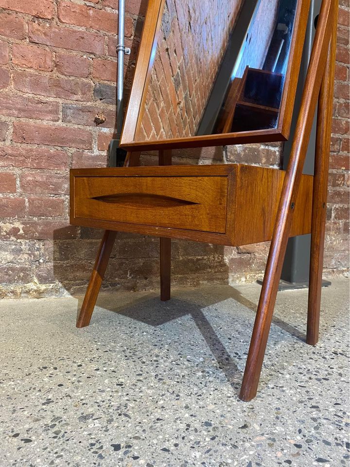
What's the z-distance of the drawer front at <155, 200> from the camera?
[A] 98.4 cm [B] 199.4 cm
[A] 98.4 cm

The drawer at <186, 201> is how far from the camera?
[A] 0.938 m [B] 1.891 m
[A] 0.938 m

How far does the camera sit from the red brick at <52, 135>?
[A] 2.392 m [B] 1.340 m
[B] 1.340 m

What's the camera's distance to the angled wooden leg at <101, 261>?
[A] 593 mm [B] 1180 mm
[B] 1180 mm

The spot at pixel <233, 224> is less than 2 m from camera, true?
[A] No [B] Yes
[B] Yes

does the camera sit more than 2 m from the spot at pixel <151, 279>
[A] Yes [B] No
[B] No

